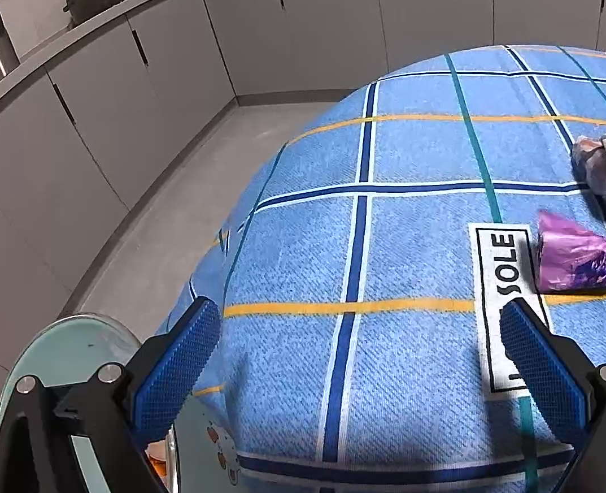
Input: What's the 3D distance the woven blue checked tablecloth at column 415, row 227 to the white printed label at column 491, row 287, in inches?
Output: Close to 2.1 in.
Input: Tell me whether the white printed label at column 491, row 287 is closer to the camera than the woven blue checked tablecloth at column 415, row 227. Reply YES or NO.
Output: YES
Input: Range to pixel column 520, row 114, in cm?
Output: Roughly 22.6 cm from the viewpoint.
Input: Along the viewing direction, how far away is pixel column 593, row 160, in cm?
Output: 15.3 cm.
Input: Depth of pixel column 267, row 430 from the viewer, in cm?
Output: 13.5 cm.
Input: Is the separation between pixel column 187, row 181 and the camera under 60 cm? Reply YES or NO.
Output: NO
